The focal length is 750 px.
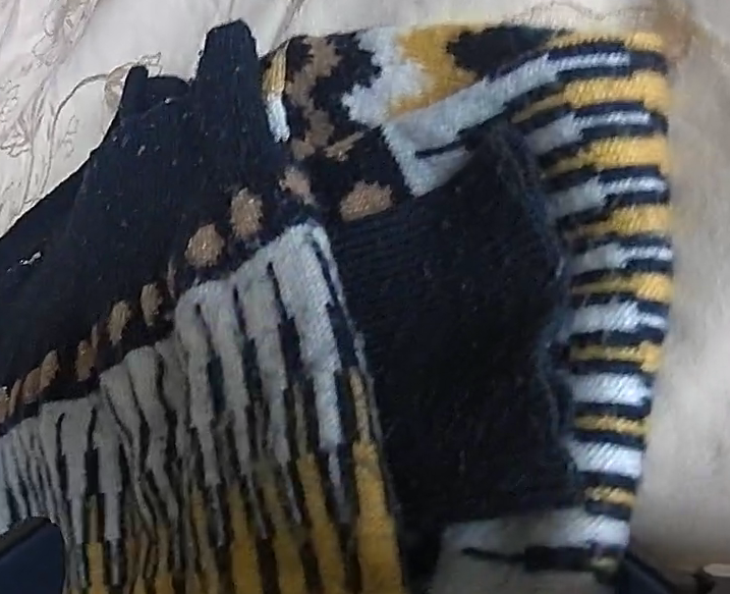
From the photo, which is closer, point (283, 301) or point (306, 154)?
point (283, 301)

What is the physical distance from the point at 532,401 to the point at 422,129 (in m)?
0.064

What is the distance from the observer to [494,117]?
0.145m

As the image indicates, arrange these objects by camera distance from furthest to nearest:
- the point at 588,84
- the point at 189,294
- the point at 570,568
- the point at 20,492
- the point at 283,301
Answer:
the point at 20,492, the point at 189,294, the point at 283,301, the point at 588,84, the point at 570,568

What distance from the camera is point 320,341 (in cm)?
14.6

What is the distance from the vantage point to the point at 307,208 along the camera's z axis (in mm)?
165

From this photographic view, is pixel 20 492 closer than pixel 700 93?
No

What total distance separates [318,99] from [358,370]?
0.076m

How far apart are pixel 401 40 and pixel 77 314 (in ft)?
0.435

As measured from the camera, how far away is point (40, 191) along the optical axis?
1.110ft

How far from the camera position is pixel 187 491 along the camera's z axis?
16.8cm

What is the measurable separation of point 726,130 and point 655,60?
21 mm

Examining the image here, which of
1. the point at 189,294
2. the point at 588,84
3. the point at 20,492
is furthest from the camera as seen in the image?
the point at 20,492

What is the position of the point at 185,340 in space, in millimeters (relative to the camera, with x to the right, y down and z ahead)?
(-42, 10, 175)

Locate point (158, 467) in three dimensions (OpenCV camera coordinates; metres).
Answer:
(-0.051, 0.042, 0.179)

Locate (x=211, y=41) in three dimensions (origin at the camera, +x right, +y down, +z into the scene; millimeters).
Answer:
(-45, -77, 215)

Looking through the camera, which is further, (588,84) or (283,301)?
(283,301)

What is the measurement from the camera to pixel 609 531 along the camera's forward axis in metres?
0.112

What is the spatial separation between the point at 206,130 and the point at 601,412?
13.2 cm

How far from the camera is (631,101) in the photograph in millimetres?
130

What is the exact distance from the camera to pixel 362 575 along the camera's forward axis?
0.127 metres

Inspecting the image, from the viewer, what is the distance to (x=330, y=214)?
0.168 metres

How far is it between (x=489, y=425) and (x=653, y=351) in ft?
0.101
